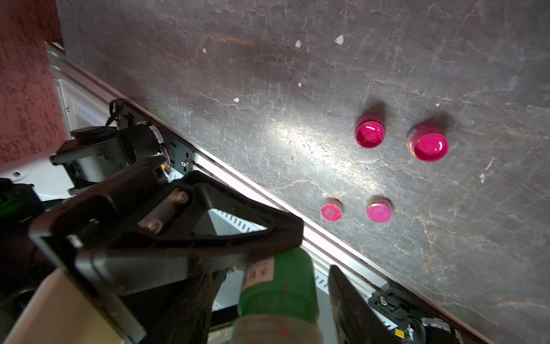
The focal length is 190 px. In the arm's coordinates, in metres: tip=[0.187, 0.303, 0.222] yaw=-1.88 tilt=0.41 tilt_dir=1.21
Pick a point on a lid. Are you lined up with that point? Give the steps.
Lid: at (276, 330)
Going straight down, the gripper lands at: (332, 143)
Error right in the image: about 0.013 m, after correcting for the viewing angle (in raw pixels, the point is left of the landing spot)
Error up in the image: about 0.016 m, after correcting for the viewing angle (in raw pixels, the point is below the landing spot)
Image right, in the arm's axes = (cos(yaw), sin(yaw)) = (cos(-1.88), sin(-1.88)) = (-0.304, -0.953)
Image up, in the arm's axes = (-sin(yaw), cos(yaw)) = (0.953, -0.304)
Move = error right * image right + error up * image up = 0.013 * (-0.304, -0.953) + 0.016 * (0.953, -0.304) = (0.011, -0.017) m
Goal = tip + move = (0.187, 0.303) + (0.011, -0.017) = (0.198, 0.286) m
Distance to move = sqrt(0.011^2 + (-0.017)^2) = 0.02025 m
Lined up (within 0.02 m)? 0.02025 >= 0.02, so no
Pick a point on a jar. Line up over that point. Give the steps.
Jar: at (279, 285)
Going straight down, the gripper lands at: (332, 143)
Error right in the image: about 0.009 m, after correcting for the viewing angle (in raw pixels, the point is left of the landing spot)
Error up in the image: about 0.019 m, after correcting for the viewing angle (in raw pixels, the point is below the landing spot)
Image right, in the arm's axes = (cos(yaw), sin(yaw)) = (cos(-1.88), sin(-1.88)) = (-0.304, -0.953)
Image up, in the arm's axes = (-sin(yaw), cos(yaw)) = (0.953, -0.304)
Move = error right * image right + error up * image up = 0.009 * (-0.304, -0.953) + 0.019 * (0.953, -0.304) = (0.015, -0.014) m
Goal = tip + move = (0.187, 0.303) + (0.015, -0.014) = (0.202, 0.289) m
Distance to move = sqrt(0.015^2 + (-0.014)^2) = 0.021 m
Already lined up (within 0.02 m)? 0.021 >= 0.02, so no
